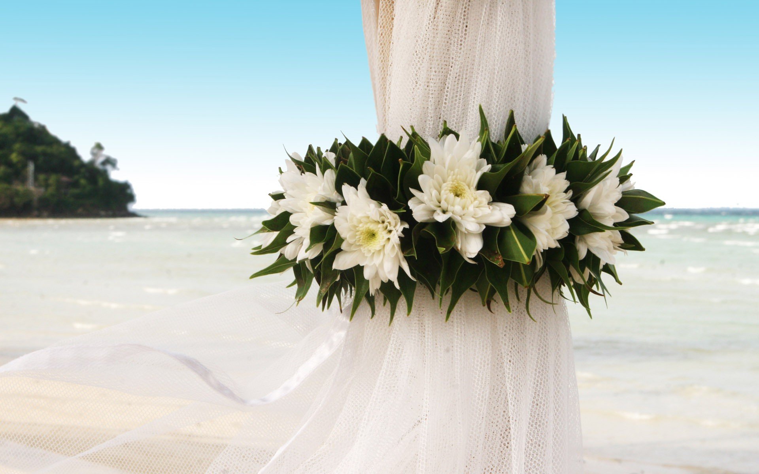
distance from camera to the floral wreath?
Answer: around 27.5 inches
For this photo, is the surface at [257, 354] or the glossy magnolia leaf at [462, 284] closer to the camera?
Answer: the glossy magnolia leaf at [462, 284]
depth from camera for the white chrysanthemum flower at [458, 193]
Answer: around 27.8 inches
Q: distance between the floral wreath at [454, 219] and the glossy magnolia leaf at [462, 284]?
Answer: around 2.5 inches
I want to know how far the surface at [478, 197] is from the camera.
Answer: around 27.5 inches
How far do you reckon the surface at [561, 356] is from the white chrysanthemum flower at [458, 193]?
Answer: around 8.4 inches
